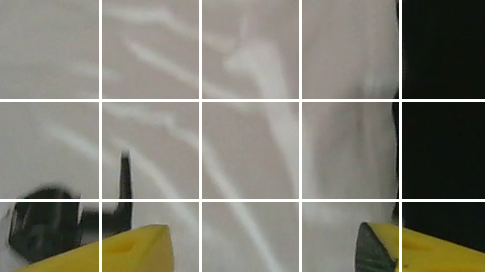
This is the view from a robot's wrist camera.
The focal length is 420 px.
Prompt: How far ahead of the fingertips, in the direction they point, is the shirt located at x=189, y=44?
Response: 23.0 cm

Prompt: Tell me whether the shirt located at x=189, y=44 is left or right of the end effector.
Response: Left

